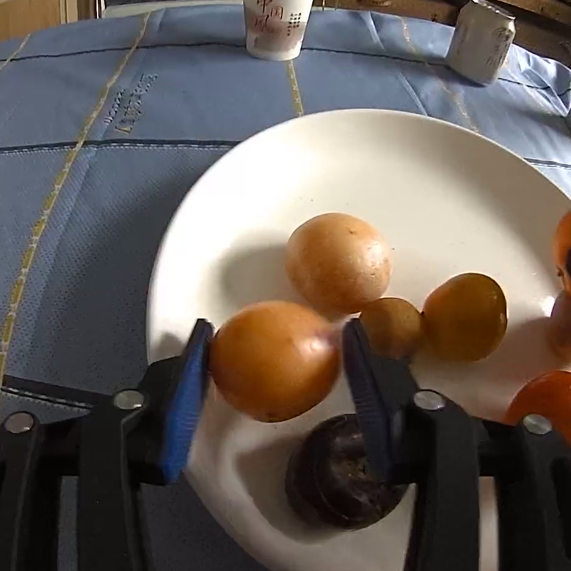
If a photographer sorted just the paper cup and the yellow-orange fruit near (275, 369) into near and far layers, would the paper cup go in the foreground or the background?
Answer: The background.
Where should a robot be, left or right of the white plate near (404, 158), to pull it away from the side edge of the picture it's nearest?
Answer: Left.
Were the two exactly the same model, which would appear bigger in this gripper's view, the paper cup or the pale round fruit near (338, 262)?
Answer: The pale round fruit.
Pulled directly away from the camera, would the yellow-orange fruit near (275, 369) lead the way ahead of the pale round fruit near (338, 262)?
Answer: No.
